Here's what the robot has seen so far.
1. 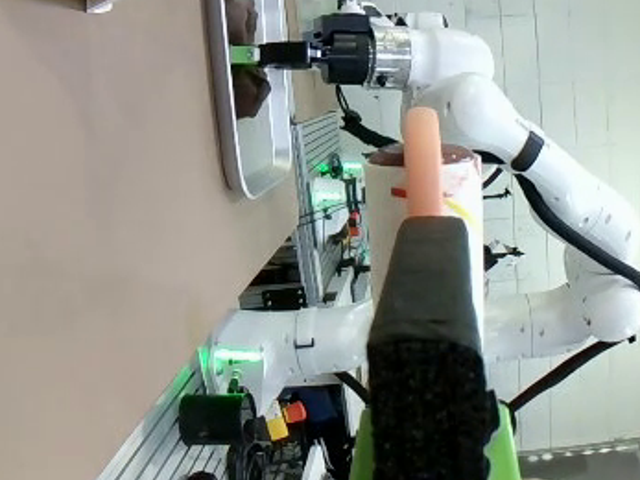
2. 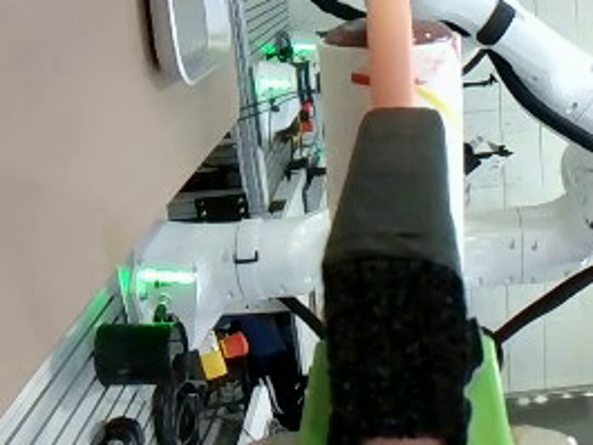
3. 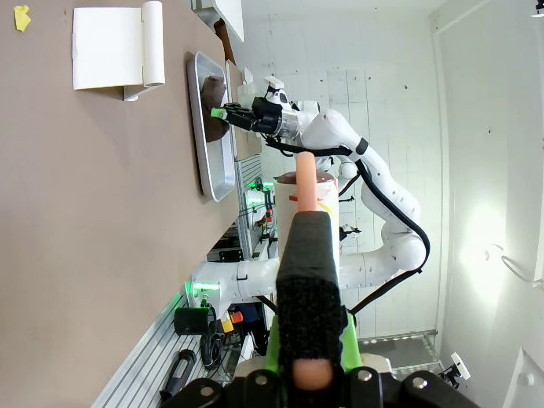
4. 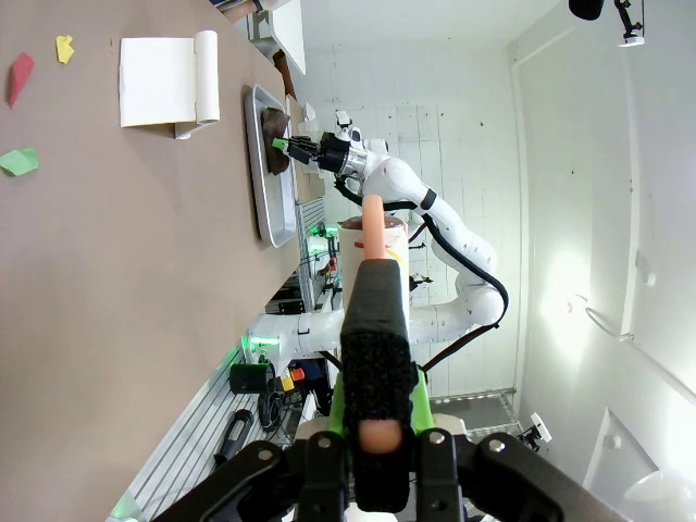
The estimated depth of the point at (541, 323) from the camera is 349.4 cm.
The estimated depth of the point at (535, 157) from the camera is 327.6 cm.
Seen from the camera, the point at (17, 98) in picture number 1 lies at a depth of 39.3 cm.
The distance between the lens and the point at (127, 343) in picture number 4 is 34.6 cm.
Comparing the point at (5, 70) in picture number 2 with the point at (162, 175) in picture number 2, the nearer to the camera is the point at (5, 70) in picture number 2.
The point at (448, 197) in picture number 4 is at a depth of 381.2 cm.
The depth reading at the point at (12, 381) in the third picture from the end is 48.9 cm.
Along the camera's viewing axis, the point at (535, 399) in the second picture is 435.5 cm out.
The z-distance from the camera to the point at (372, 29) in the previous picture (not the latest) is 356.1 cm.
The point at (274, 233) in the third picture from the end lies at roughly 111.1 cm from the camera.
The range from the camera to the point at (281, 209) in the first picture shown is 111.7 cm.
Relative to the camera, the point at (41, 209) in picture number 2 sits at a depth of 55.0 cm.
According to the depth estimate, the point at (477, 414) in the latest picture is 398.1 cm from the camera.
